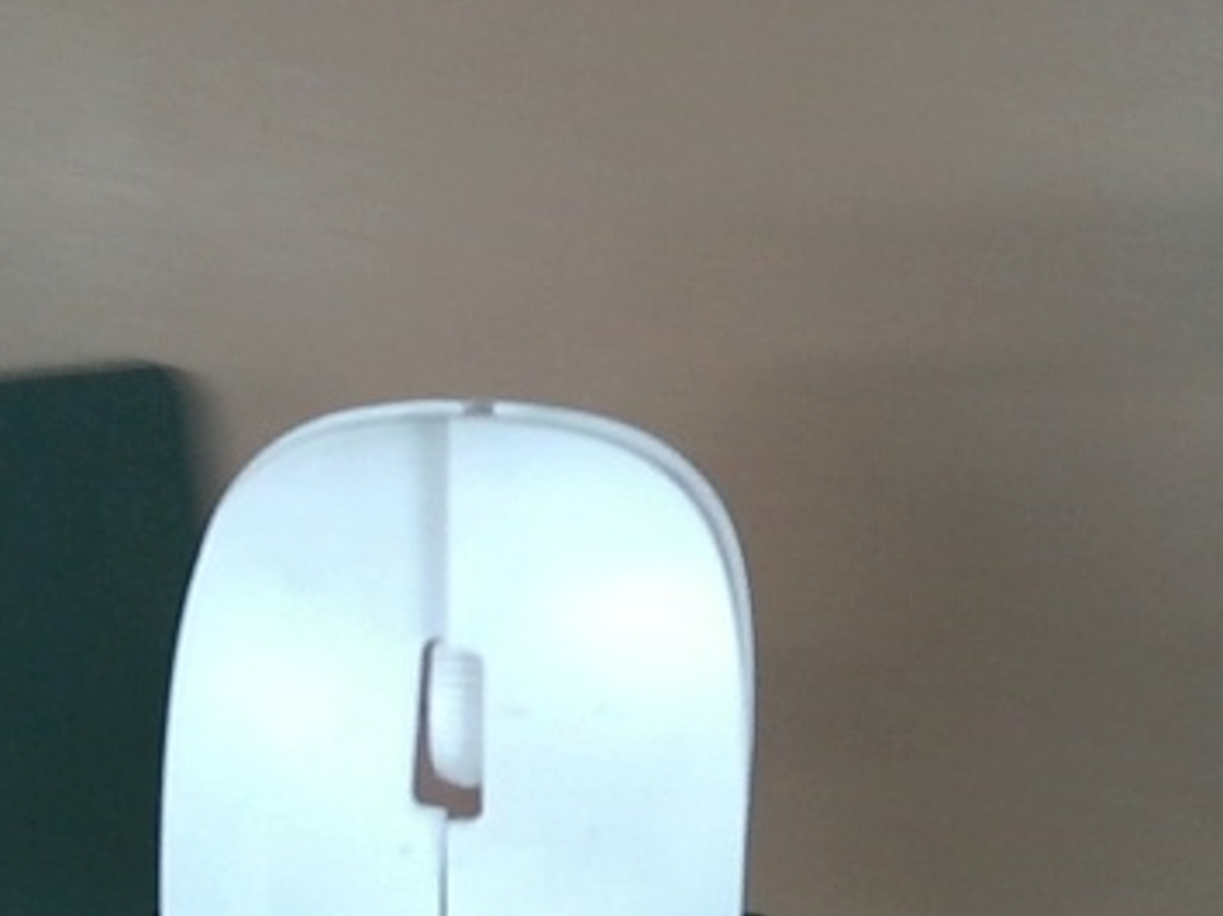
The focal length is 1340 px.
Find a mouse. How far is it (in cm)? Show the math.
Position in the image: (449, 883)
Endpoints: (160, 855), (741, 876)
Span in pixels = sqrt((741 - 160)^2 + (876 - 855)^2) = 581 px
Actual span ≈ 5.4 cm
Depth = focal length * actual span / span in pixels = 1340 * 5.4 / 581 = 12.5 cm
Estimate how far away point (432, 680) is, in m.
0.12
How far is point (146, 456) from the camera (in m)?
0.28
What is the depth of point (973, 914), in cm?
27.9
